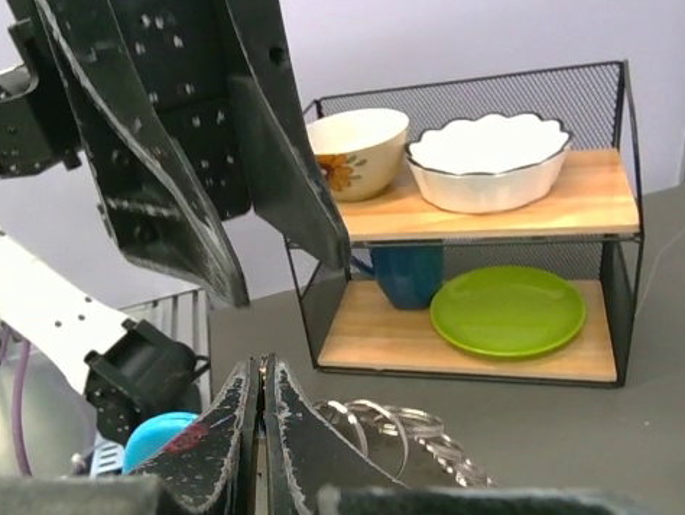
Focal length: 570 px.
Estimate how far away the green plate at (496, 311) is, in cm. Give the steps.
Actual span ≈ 15.0 cm
Edges: (431, 312), (586, 312)
Apparent span = 586 - 431 = 155 px
Distance from the camera = focal length × actual span / apparent span = 570 × 15.0 / 155 = 55.2 cm
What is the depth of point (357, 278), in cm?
72.5
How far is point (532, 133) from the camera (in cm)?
51.9
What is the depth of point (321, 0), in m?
0.643
